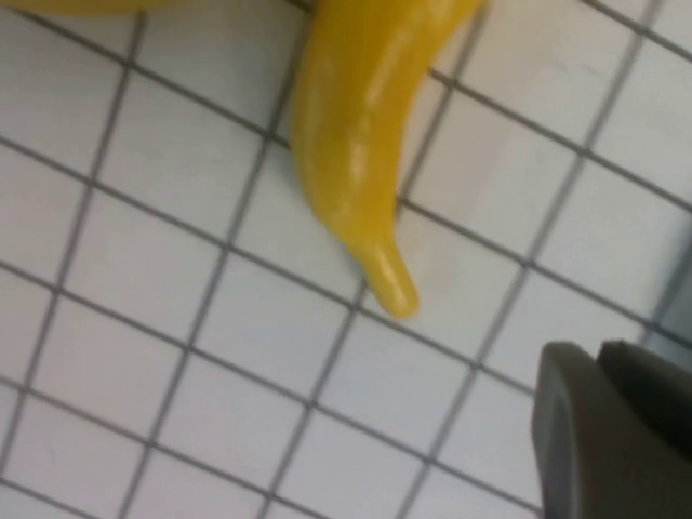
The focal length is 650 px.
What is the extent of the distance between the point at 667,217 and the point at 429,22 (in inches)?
4.26

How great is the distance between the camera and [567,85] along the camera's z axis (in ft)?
0.701

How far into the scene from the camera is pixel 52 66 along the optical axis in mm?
213

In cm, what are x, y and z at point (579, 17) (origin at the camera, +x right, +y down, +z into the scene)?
(7.4, -8.1, 20.9)

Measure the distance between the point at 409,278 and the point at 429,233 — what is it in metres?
0.019

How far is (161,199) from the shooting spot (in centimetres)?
22.2

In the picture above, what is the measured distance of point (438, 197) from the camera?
0.222m

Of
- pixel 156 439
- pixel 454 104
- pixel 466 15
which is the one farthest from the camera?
pixel 156 439

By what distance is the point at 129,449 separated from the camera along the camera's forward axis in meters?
0.245

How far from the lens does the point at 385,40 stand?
179 mm

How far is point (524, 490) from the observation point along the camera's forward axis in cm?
24.7

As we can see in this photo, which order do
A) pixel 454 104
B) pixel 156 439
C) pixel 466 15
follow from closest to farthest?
pixel 466 15 → pixel 454 104 → pixel 156 439

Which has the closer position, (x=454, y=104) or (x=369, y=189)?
(x=369, y=189)

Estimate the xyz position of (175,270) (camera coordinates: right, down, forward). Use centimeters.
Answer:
(-5.8, -0.1, 22.8)

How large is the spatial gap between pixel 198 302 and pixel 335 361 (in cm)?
5.3

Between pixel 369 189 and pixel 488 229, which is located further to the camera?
pixel 488 229

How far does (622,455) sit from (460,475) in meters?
0.176

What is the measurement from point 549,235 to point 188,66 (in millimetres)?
132

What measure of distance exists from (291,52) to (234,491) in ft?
0.524

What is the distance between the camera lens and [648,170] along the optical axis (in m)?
0.219

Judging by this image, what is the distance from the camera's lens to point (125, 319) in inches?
9.15

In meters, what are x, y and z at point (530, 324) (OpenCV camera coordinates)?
(0.066, 0.018, 0.232)

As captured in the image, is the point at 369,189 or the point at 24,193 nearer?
the point at 369,189
